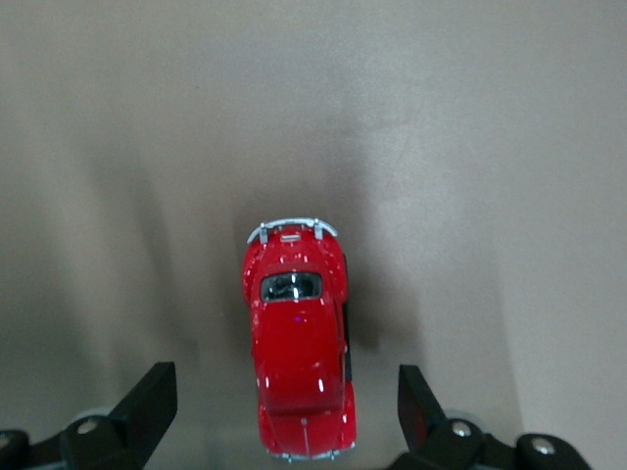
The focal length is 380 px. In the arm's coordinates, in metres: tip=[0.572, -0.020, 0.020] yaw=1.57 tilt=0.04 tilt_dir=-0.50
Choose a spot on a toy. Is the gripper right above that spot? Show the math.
Toy: pixel (296, 344)
Going straight down, the gripper lands at: (290, 374)
Error right in the image: about 0.005 m
Error up in the image: about 0.027 m
Image right, in the arm's axes = (cos(yaw), sin(yaw)) = (cos(1.57), sin(1.57)) = (0.001, 1.000)
Image up, in the arm's axes = (-sin(yaw), cos(yaw)) = (-1.000, 0.001)
Move = error right * image right + error up * image up = 0.005 * (0.001, 1.000) + 0.027 * (-1.000, 0.001) = (-0.027, 0.005) m
Target = tip + move = (0.572, -0.020) + (-0.027, 0.005) = (0.545, -0.015) m
Distance to move = sqrt((-0.027)^2 + 0.005^2) = 0.027 m
Lined up (within 0.02 m)? 0.027 >= 0.02, so no
